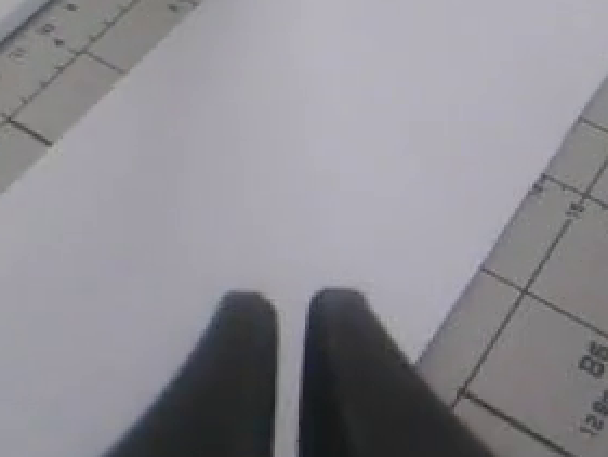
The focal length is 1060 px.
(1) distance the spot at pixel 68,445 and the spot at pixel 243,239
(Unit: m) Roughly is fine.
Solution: Around 0.06 m, point to point.
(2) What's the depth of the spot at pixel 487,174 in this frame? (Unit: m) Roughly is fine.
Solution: Depth: 0.26 m.
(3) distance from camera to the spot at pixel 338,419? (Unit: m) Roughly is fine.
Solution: 0.09 m or so.
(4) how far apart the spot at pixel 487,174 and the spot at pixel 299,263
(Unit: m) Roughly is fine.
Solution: It comes to 0.05 m.
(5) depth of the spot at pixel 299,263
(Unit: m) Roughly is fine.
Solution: It's roughly 0.24 m from the lens.
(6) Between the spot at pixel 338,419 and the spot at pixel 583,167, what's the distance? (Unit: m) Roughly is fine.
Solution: Around 0.18 m, point to point.
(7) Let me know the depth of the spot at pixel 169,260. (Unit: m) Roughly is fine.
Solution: 0.24 m, roughly.
